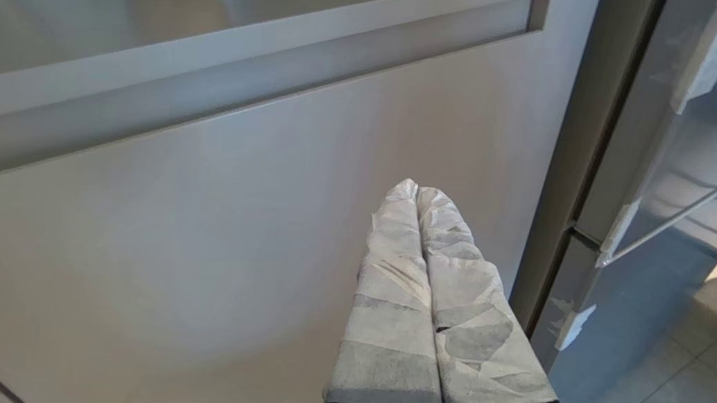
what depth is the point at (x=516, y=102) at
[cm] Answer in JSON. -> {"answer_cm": 40.9}
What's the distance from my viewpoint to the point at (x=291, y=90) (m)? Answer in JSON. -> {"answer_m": 0.295}
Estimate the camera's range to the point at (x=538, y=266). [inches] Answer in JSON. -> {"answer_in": 25.0}
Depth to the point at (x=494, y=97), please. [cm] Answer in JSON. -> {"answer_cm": 38.8}
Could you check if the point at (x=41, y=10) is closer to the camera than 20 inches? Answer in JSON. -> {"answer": true}
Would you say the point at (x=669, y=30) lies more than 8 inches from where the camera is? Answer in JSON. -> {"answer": true}
